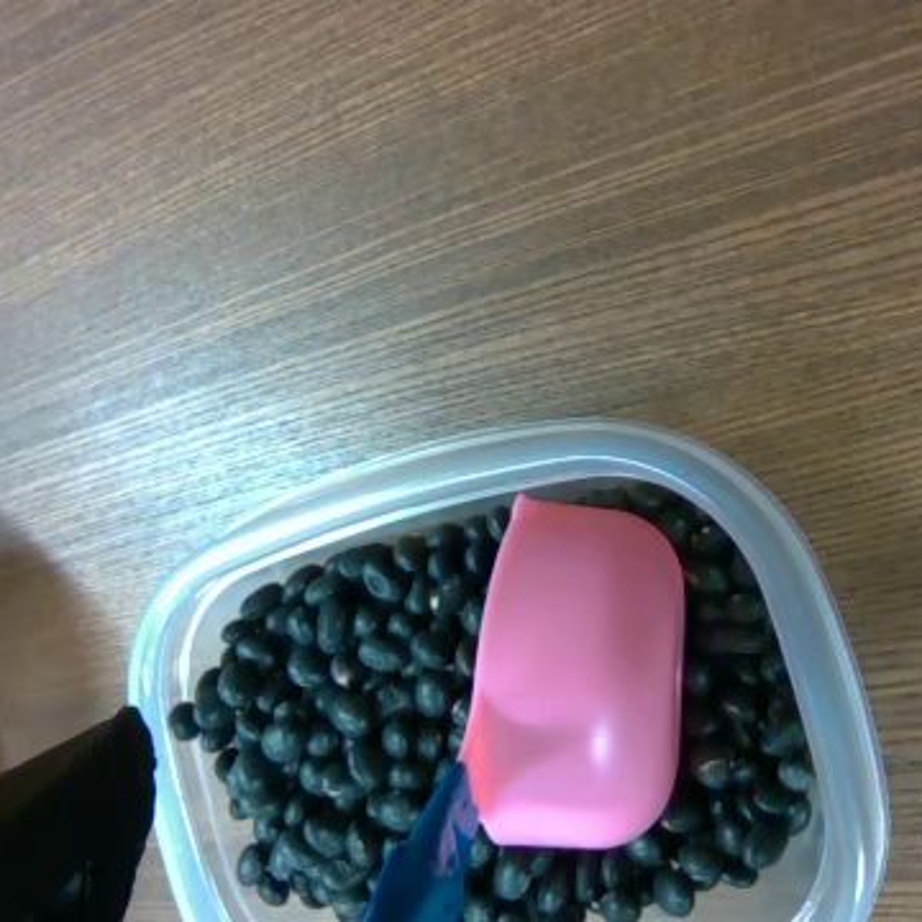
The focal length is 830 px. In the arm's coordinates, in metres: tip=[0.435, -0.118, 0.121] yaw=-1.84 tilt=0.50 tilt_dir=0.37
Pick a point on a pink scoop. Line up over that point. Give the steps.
Pink scoop: pixel (574, 708)
Where the gripper would land: (680, 618)
Gap right in the picture ≈ -0.017 m
Gap up in the picture ≈ -0.014 m
Picture right, in the arm's axes = (cos(yaw), sin(yaw)) = (cos(-1.84), sin(-1.84)) = (-0.266, -0.964)
Picture up, in the arm's axes = (-sin(yaw), cos(yaw)) = (0.964, -0.266)
Move = gap right × picture right + gap up × picture up = -0.017 × (-0.266, -0.964) + (-0.014) × (0.964, -0.266) = (-0.009, 0.020) m
Goal = tip + move = (0.435, -0.118) + (-0.009, 0.020) = (0.426, -0.098) m
Length of the move = √((-0.009)² + 0.020²) = 0.022 m
Lined up to begin with (within 0.02 m)? 0.022 ≥ 0.02, so no
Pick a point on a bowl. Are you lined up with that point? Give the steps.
Bowl: pixel (444, 482)
Where the gripper would land: (680, 618)
Gap right in the picture ≈ -0.047 m
Gap up in the picture ≈ 0.027 m
Picture right, in the arm's axes = (cos(yaw), sin(yaw)) = (cos(-1.84), sin(-1.84)) = (-0.266, -0.964)
Picture up, in the arm's axes = (-sin(yaw), cos(yaw)) = (0.964, -0.266)
Move = gap right × picture right + gap up × picture up = -0.047 × (-0.266, -0.964) + 0.027 × (0.964, -0.266) = (0.039, 0.038) m
Goal = tip + move = (0.435, -0.118) + (0.039, 0.038) = (0.474, -0.080) m
Length of the move = √(0.039² + 0.038²) = 0.054 m
Lined up (within 0.02 m)? 0.054 ≥ 0.02, so no
